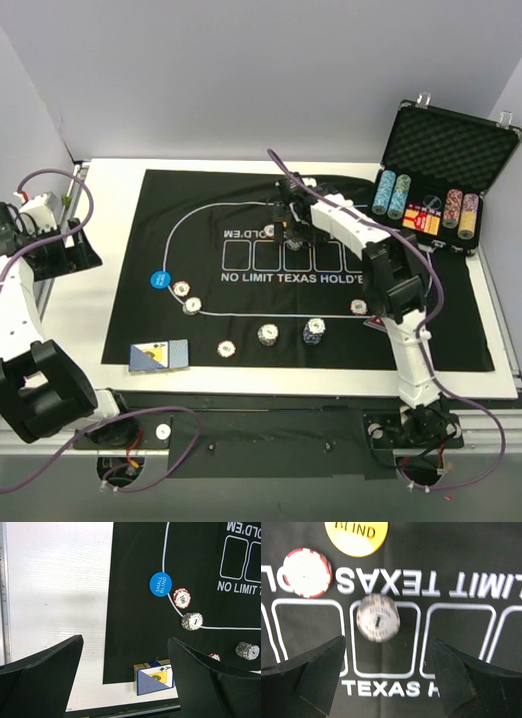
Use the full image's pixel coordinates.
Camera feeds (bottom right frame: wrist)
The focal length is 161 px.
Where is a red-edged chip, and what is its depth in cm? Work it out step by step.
Position in the image: (307, 573)
Endpoints: (283, 564), (331, 582)
Span in pixels = √((331 − 283)² + (582 − 564)²) = 51 px
Physical span ≈ 4.1 cm
Distance from the camera = focal length × physical span ÷ span in pixels = 161 × 4.1 ÷ 51 = 12.9 cm
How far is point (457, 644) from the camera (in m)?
0.179
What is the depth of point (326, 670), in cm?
10.3
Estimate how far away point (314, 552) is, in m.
0.132
